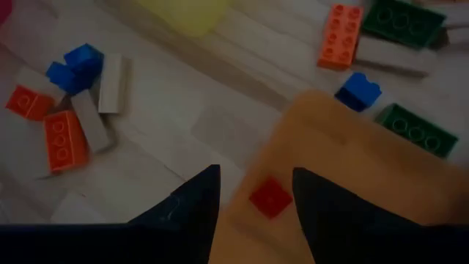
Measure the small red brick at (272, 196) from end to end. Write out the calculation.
Actual span: about 3.2 cm
Edges: (259, 210), (282, 187)
Span in pixels = sqrt((282 - 259)^2 + (210 - 187)^2) = 33 px
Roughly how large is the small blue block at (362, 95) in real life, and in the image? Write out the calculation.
Actual span: about 3.2 cm
Edges: (346, 83), (373, 103)
Span in pixels = sqrt((373 - 346)^2 + (103 - 83)^2) = 34 px
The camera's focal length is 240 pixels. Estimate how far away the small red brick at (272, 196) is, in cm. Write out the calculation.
Distance = focal length * actual span / span in pixels = 240 * 3.2 / 33 = 23.3 cm
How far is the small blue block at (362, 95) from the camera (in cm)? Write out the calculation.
Distance = focal length * actual span / span in pixels = 240 * 3.2 / 34 = 22.6 cm
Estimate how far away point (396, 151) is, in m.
0.238
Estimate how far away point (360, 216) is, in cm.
6.2
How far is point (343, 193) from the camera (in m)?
0.076
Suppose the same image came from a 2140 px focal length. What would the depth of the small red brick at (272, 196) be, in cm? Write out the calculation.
Distance = focal length * actual span / span in pixels = 2140 * 3.2 / 33 = 207.5 cm
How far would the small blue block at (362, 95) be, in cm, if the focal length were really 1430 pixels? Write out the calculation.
Distance = focal length * actual span / span in pixels = 1430 * 3.2 / 34 = 134.6 cm
